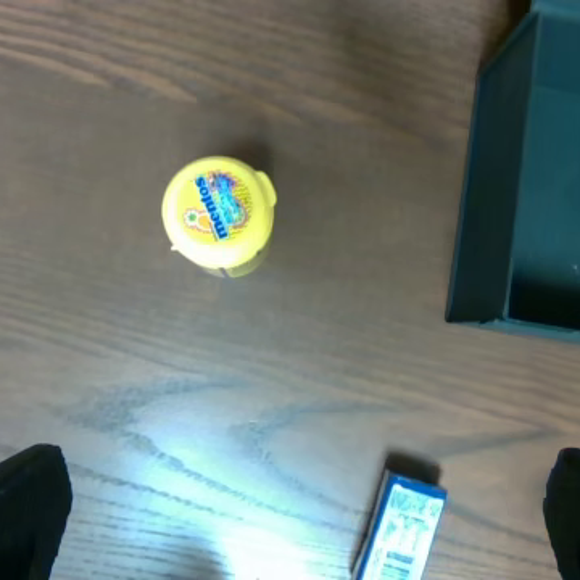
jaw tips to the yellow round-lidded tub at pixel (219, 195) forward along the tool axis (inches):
7
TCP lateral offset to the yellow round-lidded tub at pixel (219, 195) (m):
left by 0.04
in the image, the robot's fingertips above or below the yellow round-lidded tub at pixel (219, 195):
below
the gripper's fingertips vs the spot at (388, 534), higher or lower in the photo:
higher
